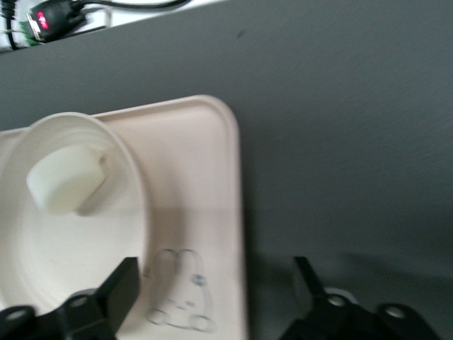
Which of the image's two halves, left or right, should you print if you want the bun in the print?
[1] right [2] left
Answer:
[2]
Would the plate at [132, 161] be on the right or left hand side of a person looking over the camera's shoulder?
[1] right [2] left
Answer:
[2]
